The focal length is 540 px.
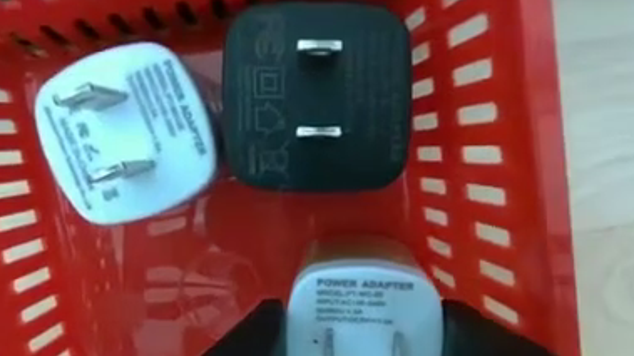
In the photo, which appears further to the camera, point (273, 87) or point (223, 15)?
point (223, 15)

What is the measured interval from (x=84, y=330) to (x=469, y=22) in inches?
4.39

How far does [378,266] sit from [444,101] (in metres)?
0.038

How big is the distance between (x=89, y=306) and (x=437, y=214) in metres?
0.086

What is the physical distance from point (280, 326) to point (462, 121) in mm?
50

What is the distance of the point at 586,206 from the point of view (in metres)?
0.125

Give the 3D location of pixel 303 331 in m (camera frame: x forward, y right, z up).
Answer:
(0.091, -0.002, -0.026)

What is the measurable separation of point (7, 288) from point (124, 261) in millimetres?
26

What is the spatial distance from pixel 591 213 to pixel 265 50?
0.085 meters

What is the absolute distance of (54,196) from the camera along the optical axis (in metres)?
0.129

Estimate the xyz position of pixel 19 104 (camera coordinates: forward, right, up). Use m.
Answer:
(0.125, -0.069, 0.017)

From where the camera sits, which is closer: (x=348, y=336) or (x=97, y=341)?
(x=348, y=336)

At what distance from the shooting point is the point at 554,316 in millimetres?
81

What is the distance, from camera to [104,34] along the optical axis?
0.120 metres

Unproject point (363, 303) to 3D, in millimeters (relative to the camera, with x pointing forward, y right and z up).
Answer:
(91, 8, -21)

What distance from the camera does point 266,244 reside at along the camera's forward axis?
0.129 m

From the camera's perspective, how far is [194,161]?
3.52 inches

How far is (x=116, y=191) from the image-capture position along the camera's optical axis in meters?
0.090

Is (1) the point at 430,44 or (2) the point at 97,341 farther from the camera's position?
(2) the point at 97,341

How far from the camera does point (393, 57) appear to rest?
0.092 metres

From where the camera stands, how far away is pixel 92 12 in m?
0.110
